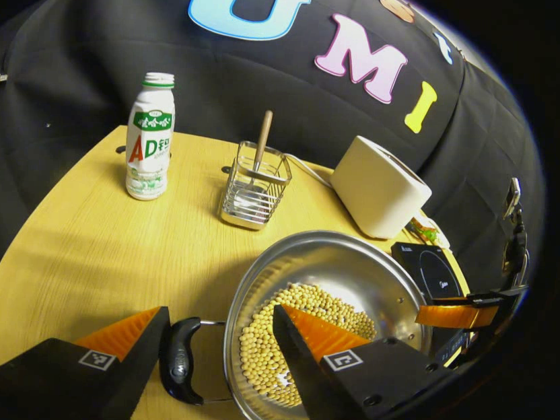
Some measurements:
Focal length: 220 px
front-most of pixel (189, 77), the beans at (260, 344):
beans at (260, 344)
depth to the bottle at (150, 137) (millimetres):
207
estimated depth of pixel (270, 203) (millimetres):
299
farther item, pixel (116, 138) vs pixel (217, 237):
pixel (116, 138)
camera depth of the pot at (330, 282) (millimetres):
282
pixel (379, 251) camera depth (millimetres):
270
